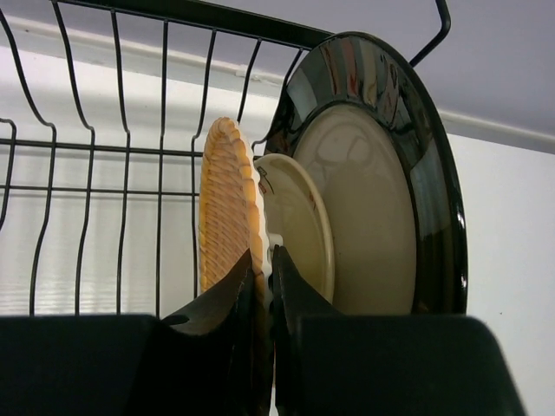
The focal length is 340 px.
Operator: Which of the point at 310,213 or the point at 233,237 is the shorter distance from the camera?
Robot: the point at 310,213
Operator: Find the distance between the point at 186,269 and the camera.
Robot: 281 mm
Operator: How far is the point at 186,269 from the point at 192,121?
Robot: 140 mm
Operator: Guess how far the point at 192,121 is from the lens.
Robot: 324 mm
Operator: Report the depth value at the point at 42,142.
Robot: 271 mm
